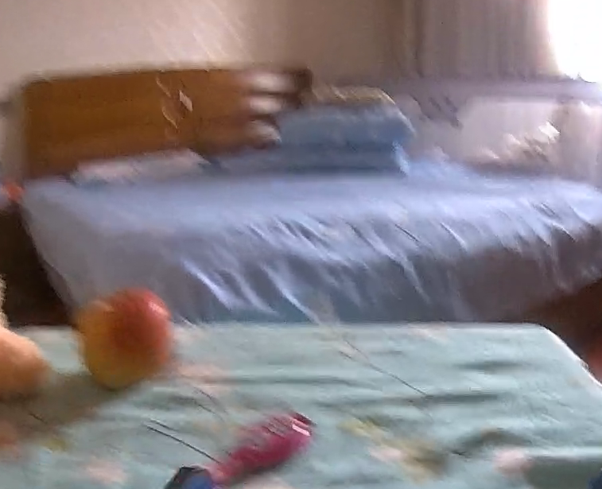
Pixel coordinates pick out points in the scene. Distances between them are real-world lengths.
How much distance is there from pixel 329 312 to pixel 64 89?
84.32 inches

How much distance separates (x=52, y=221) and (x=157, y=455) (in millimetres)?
1183

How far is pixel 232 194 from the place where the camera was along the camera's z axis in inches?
53.79

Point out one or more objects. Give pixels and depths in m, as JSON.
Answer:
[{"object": "blue bed", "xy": [332, 242], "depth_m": 0.728}, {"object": "pink hairbrush", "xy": [259, 453], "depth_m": 0.305}, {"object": "apple", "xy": [126, 337], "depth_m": 0.391}]

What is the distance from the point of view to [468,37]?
9.315 feet

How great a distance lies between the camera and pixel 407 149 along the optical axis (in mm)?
2510

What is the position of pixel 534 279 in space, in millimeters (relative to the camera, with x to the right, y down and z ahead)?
(525, 69, 1026)

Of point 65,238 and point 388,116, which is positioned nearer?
point 65,238

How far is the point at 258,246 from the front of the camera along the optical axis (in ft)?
2.218

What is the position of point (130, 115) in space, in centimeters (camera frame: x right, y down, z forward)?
(-89.5, -68.4, 239.1)

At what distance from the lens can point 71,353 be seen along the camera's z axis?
0.486 meters

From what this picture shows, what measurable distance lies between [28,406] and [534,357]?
0.484 metres

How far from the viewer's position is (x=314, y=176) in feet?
5.788

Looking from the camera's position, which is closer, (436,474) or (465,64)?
(436,474)

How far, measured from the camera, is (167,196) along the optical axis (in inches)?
53.91

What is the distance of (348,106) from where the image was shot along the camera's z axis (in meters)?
1.896

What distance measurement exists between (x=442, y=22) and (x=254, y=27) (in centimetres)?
122.3

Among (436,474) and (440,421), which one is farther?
(440,421)
